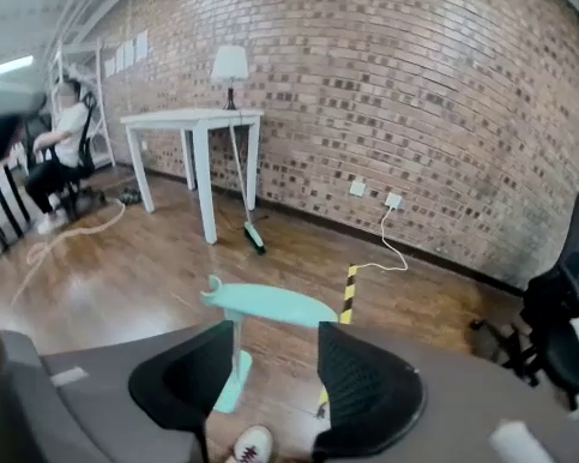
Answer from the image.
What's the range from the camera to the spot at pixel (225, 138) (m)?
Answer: The camera is 1.306 m from the spot at pixel (225, 138).
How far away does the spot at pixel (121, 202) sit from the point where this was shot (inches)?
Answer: It's about 50.3 in away.
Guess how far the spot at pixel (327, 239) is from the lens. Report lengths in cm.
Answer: It's 131.7 cm away.
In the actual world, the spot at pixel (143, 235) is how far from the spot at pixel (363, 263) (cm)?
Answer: approx 153.8 cm
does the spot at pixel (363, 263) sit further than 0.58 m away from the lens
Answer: yes
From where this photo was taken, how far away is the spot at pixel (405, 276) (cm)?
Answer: Looks like 110.5 cm.
